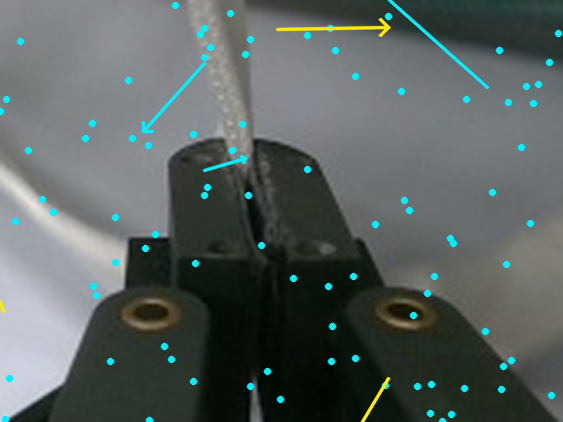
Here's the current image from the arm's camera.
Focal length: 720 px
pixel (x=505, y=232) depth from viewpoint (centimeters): 15.5
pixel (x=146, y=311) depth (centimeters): 7.3
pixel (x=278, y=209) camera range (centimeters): 8.9
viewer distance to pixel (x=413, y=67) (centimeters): 18.7
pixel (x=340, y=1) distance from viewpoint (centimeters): 20.6
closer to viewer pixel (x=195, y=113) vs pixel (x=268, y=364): pixel (x=268, y=364)
